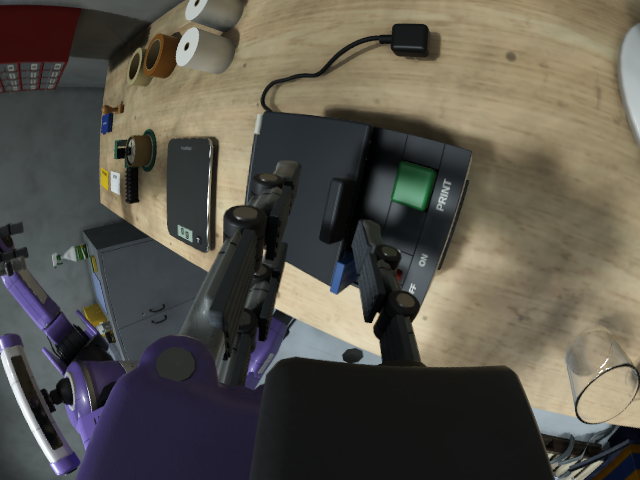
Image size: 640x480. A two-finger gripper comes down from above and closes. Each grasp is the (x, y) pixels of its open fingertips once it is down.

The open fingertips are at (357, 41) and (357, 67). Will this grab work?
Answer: Yes

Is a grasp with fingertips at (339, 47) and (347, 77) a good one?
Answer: Yes

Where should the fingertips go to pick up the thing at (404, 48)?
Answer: [[368, 33], [371, 66]]

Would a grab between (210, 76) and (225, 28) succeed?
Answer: No

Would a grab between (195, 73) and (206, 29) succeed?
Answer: Yes

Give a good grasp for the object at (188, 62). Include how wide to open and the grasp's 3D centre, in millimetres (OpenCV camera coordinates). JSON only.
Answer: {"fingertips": [[192, 73], [210, 27]], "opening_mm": 90, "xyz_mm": [-204, -326, 364]}

